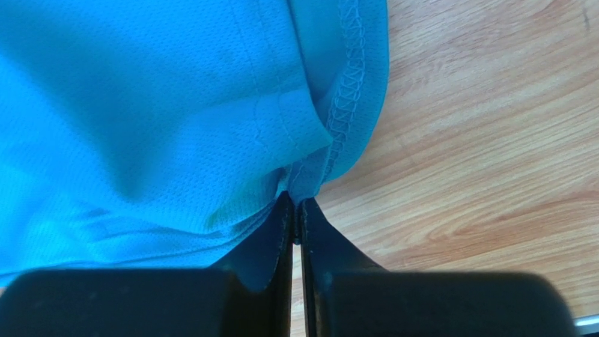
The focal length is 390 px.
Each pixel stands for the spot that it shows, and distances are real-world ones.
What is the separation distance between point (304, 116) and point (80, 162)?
85mm

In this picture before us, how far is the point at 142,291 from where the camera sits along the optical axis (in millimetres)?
33

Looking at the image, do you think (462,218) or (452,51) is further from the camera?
(462,218)

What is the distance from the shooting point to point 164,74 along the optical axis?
130 mm

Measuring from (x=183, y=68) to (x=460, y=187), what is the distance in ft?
0.36

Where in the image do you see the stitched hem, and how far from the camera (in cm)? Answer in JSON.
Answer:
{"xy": [345, 97], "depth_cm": 12.5}

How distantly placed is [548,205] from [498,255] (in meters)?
0.03

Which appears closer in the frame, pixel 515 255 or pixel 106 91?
pixel 106 91

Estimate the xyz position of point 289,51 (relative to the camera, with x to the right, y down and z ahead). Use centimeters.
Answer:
(-0.3, -3.7, 12.1)

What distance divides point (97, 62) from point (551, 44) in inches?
5.74

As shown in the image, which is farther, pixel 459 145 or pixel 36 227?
pixel 36 227

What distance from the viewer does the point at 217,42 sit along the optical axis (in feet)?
0.40

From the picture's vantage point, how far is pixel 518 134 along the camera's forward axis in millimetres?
131

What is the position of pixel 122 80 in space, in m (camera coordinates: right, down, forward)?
(-0.062, -0.031, 0.133)

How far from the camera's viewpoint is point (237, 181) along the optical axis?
0.14 meters

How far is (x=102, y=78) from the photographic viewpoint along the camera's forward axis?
132 mm

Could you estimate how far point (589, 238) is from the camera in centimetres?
15.4

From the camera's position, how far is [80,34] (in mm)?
125
